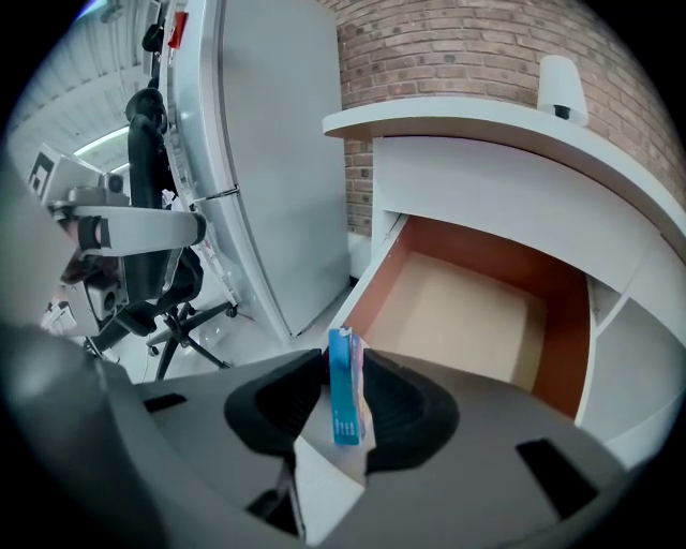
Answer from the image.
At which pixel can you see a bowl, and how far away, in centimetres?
Not found
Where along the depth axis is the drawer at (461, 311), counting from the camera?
20.6 centimetres
